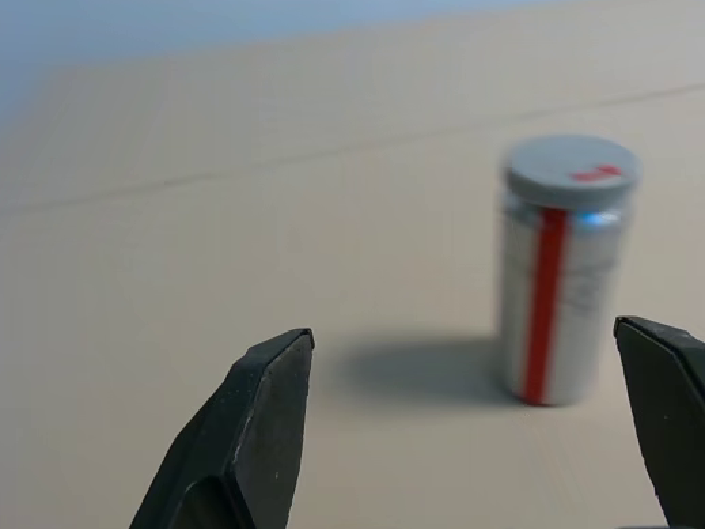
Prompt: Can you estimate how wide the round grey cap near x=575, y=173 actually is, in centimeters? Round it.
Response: Roughly 5 cm.

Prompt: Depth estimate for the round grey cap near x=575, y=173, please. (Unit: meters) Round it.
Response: About 0.19 m from the camera.

